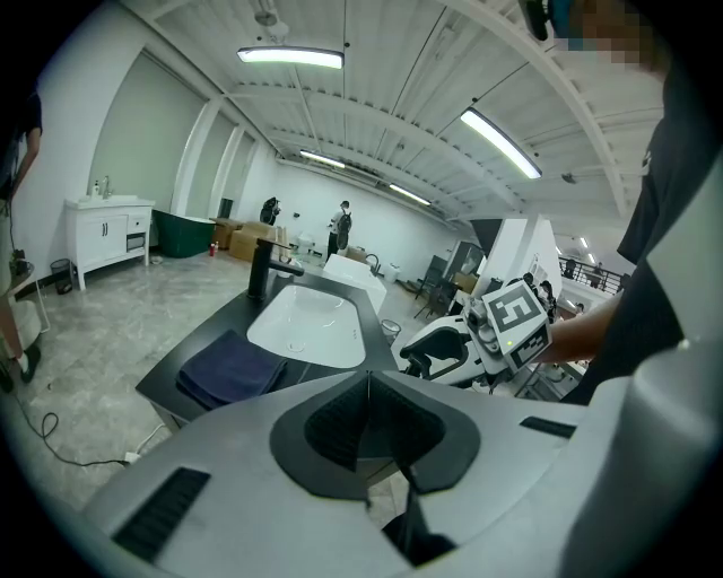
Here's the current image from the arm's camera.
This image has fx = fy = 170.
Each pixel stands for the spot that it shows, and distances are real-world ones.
A straight line from the spot at pixel <346, 191> to the spot at pixel <349, 342> would be 5.03 m long.
Seen from the camera, the spot at pixel <394, 295> lies at a depth of 4.08 m.
When the spot at pixel <349, 342> and the spot at pixel <346, 191> are compared by camera distance, the farther is the spot at pixel <346, 191>.
The spot at pixel <471, 200> lies at roughly 3.34 m from the camera.
From the lens, the spot at pixel <289, 317> is about 0.62 m away.
The spot at pixel <234, 216> lies at roughly 3.45 m from the camera.
